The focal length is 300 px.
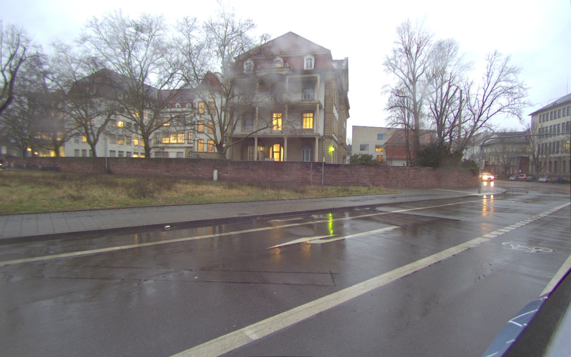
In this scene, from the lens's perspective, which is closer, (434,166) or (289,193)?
(289,193)

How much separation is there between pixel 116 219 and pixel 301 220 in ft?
18.0

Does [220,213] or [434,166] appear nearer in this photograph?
[220,213]

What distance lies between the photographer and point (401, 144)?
186 feet

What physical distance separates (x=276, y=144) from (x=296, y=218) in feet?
128

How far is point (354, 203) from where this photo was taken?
14.4 metres

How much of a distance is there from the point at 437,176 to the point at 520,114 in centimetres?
1061

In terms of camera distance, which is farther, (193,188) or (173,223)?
(193,188)

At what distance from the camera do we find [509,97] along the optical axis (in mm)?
30441

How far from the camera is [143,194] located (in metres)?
12.3

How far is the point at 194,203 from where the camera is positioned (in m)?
11.9

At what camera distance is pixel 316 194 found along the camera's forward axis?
56.8ft

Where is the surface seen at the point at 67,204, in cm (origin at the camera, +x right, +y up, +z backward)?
(-707, -93, -973)

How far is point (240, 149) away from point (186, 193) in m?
33.2

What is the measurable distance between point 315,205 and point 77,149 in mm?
69345

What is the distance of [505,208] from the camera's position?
14.5 m

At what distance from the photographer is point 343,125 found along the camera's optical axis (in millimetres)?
56582

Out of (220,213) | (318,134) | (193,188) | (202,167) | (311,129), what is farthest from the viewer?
(311,129)

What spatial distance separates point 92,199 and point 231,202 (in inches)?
204

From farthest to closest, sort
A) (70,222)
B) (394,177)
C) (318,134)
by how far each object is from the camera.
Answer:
(318,134), (394,177), (70,222)

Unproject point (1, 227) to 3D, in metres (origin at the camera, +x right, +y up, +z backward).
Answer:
(-6.42, -1.16, -6.76)

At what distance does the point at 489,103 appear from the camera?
3442 centimetres

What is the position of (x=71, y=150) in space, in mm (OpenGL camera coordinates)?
(-45979, 5263, -64543)
